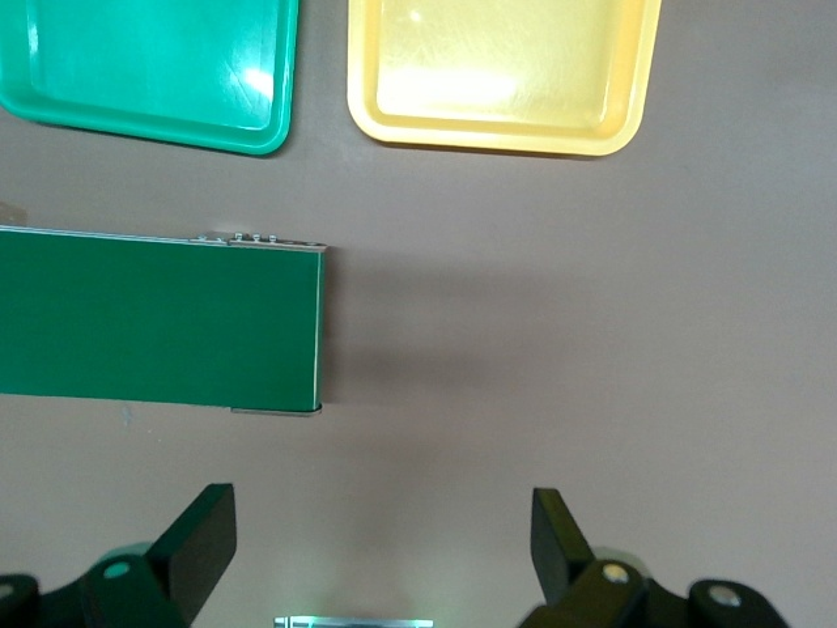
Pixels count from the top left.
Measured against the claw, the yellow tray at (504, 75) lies right.
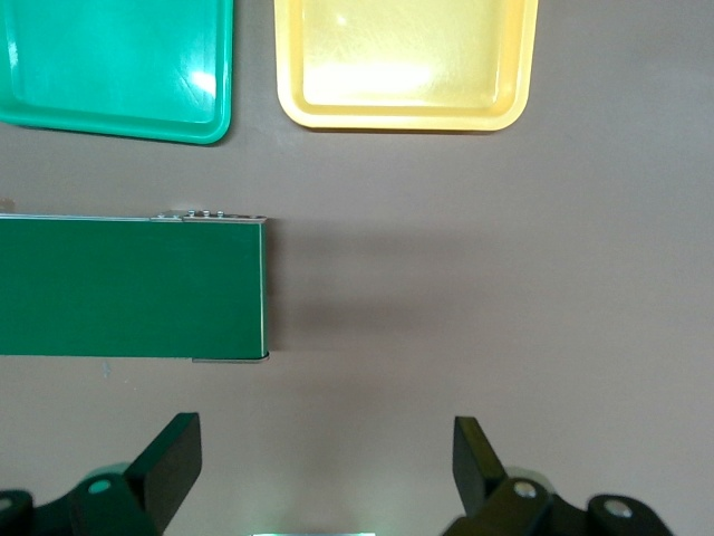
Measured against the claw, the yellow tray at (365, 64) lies right.
